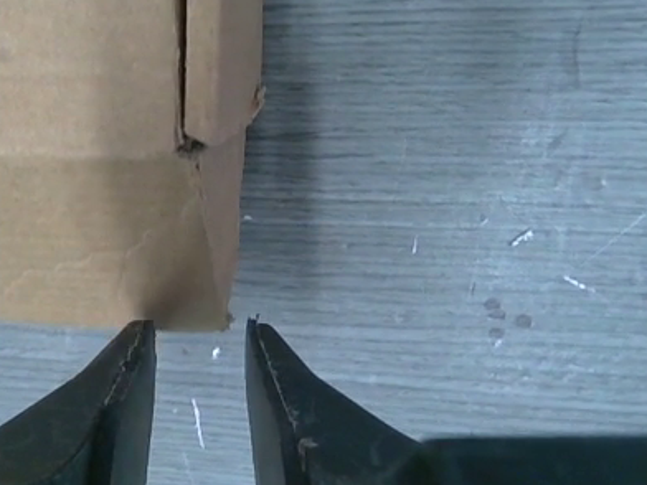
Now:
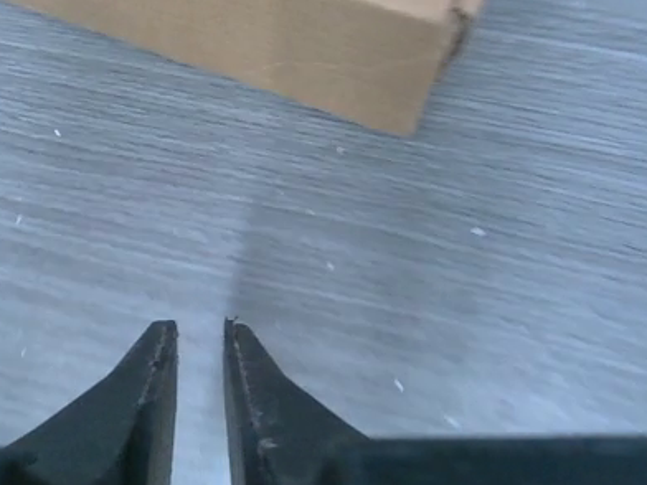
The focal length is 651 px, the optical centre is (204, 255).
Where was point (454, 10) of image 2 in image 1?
moved
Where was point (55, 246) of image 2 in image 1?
out of view
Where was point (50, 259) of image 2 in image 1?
out of view
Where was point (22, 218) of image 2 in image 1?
out of view
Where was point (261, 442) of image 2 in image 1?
on the gripper
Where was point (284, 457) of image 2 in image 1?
on the gripper
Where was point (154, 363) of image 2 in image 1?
on the gripper
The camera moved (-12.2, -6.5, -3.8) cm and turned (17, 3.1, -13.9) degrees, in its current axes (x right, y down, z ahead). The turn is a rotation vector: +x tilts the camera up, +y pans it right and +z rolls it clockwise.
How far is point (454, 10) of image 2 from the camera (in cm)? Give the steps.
Same point in image 1: it moved, so can't triangulate
Depth by eye ≈ 16.0 cm
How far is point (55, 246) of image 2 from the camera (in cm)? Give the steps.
Same point in image 1: out of view, so can't triangulate
Depth by eye ≈ 24.5 cm
